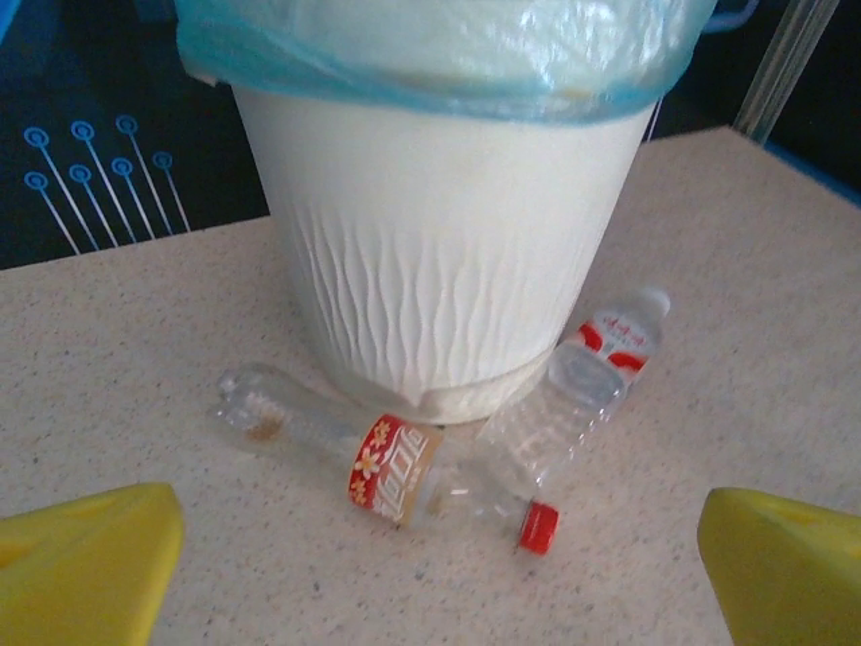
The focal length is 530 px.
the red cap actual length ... 2.8 centimetres.
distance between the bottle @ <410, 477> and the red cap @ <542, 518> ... 8.3 centimetres.
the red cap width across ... 1.9 centimetres.
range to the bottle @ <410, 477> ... 31.7 centimetres.
